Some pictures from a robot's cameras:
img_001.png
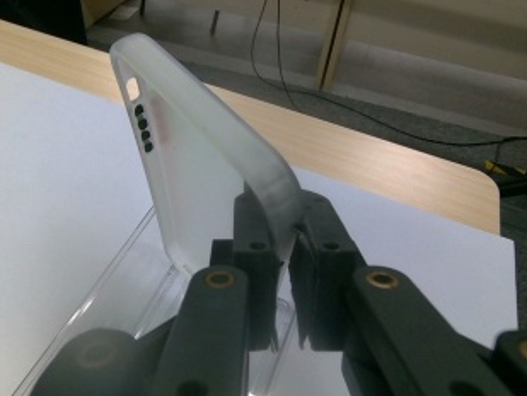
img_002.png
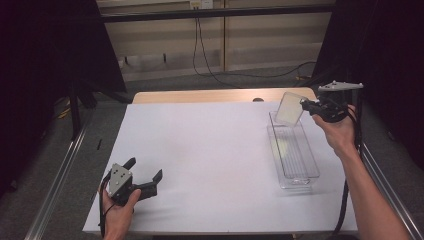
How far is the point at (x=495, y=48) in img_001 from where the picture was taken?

1244 mm

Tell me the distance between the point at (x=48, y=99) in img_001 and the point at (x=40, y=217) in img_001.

155 mm

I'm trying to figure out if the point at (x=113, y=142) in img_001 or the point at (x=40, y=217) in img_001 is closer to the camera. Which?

The point at (x=40, y=217) in img_001

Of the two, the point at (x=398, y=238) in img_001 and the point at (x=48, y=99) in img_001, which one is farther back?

The point at (x=48, y=99) in img_001

